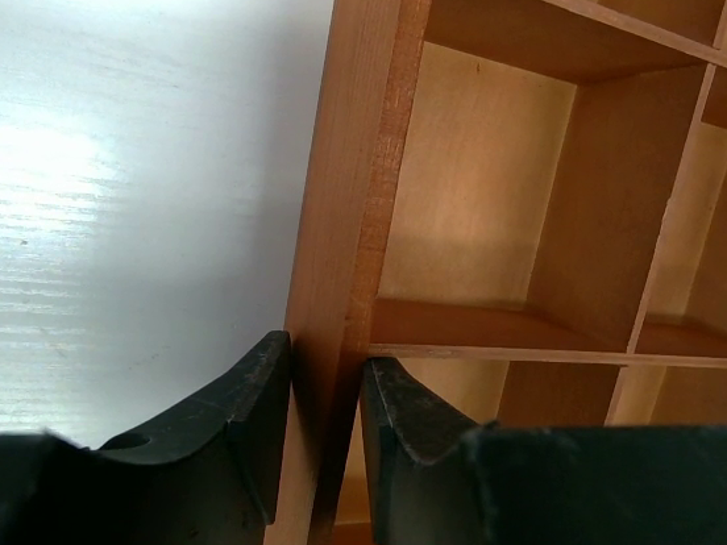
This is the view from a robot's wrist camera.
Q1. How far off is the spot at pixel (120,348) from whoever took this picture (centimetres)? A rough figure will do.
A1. Somewhere near 14 centimetres.

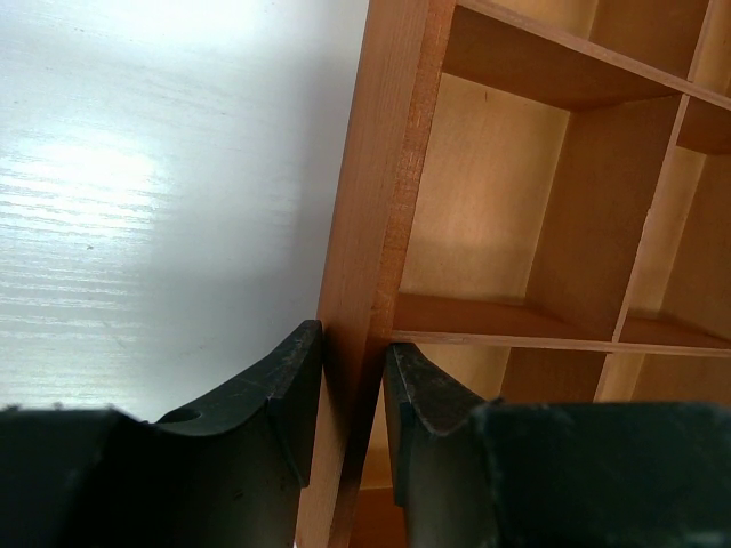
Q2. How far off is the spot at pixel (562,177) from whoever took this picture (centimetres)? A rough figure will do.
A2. Somewhere near 17 centimetres.

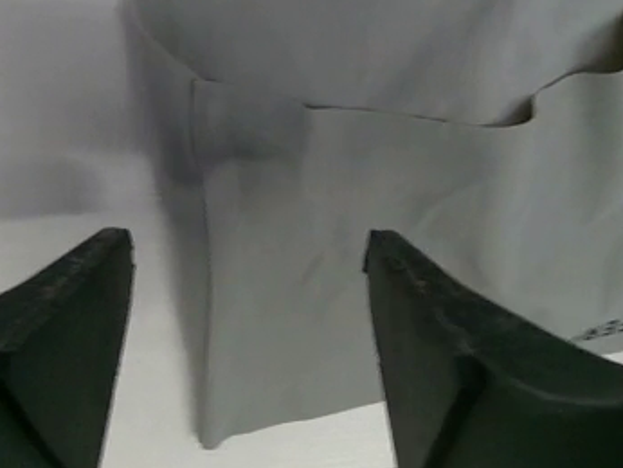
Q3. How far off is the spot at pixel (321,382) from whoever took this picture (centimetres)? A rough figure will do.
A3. Somewhere near 23 centimetres.

